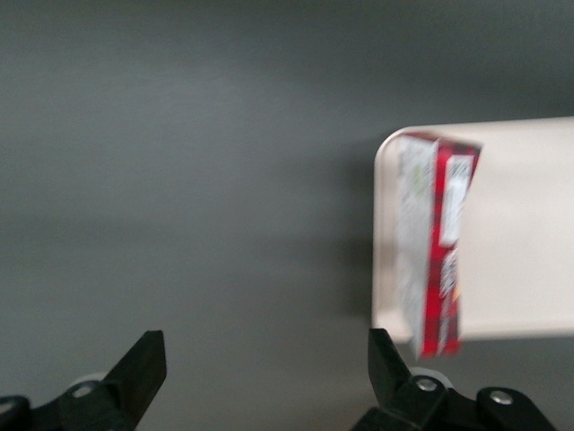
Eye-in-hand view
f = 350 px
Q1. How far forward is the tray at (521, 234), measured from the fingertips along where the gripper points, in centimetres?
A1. 25.3 cm.

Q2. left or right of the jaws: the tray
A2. Right.

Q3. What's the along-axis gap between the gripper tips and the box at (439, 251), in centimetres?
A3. 14.5 cm.

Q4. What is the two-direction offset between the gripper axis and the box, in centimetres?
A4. Right: 14.6 cm, then up: 0.0 cm.

